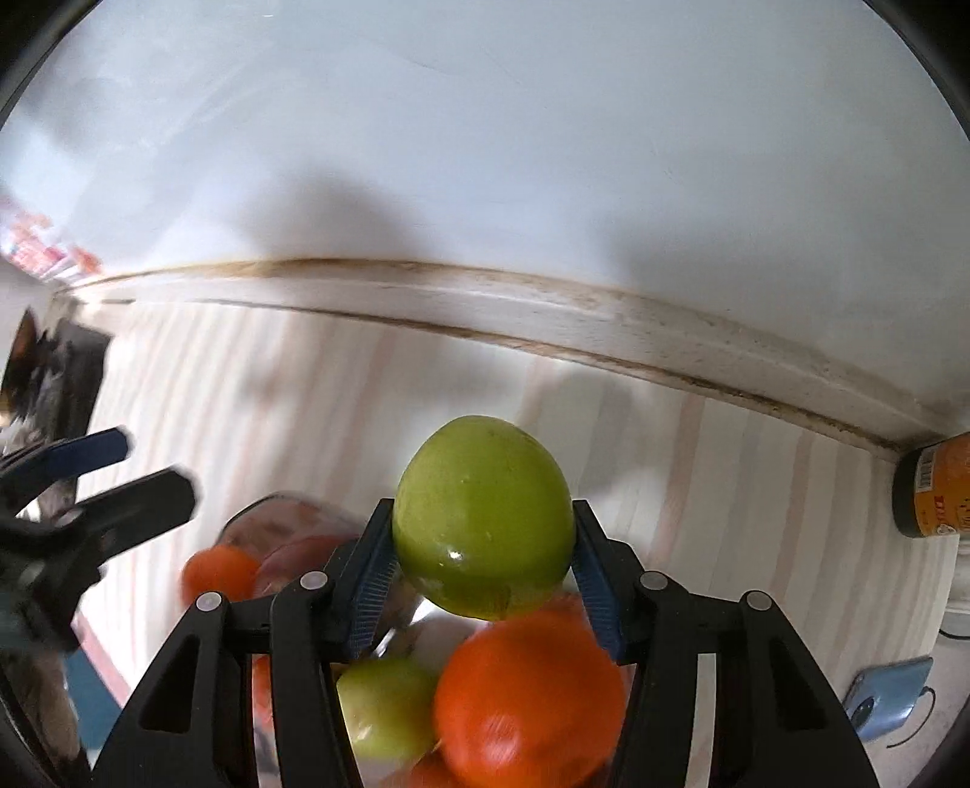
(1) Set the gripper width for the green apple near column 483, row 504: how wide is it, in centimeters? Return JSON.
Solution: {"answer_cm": 5.0}
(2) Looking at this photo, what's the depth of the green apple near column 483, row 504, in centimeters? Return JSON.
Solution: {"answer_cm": 9.0}
